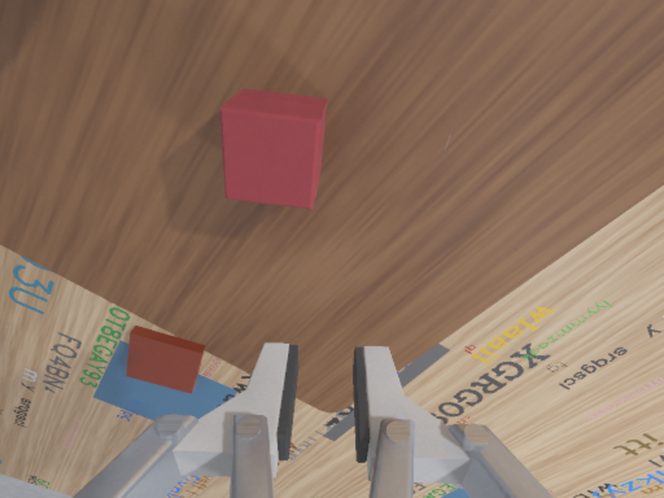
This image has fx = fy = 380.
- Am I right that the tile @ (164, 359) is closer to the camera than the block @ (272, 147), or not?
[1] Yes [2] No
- 2
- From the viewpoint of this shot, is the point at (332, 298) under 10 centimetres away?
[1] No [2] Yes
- 1
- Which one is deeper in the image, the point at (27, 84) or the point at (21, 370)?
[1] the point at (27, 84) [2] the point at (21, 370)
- 2
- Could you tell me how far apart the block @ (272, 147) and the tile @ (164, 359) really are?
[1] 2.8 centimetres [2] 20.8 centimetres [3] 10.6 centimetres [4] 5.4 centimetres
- 2
